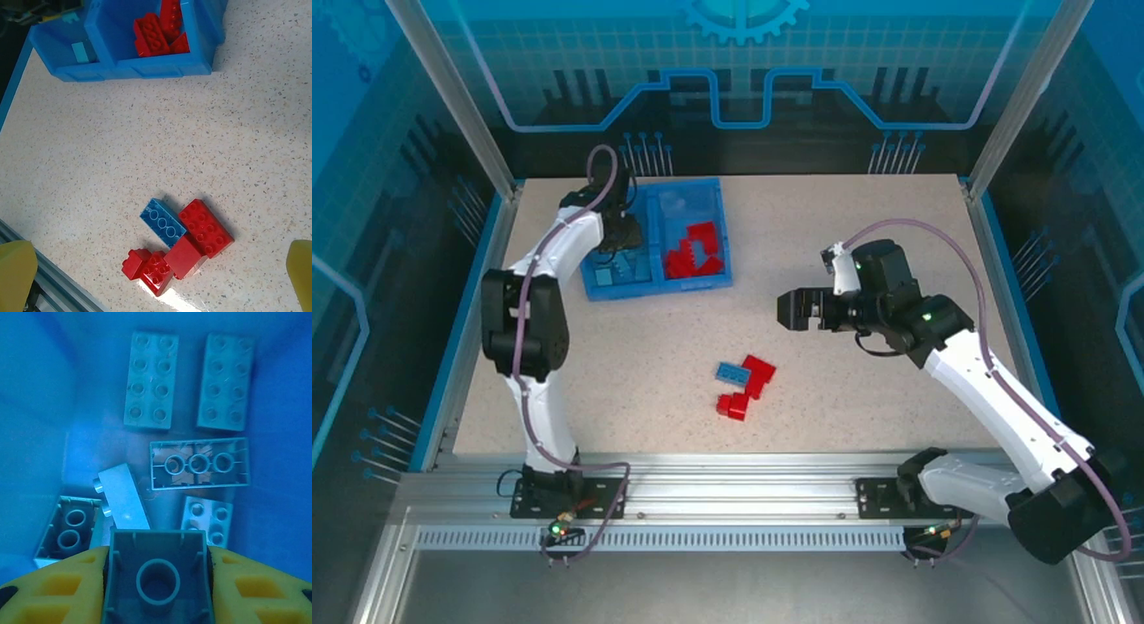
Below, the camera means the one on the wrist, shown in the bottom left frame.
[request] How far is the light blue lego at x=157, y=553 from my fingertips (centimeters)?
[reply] 1.3
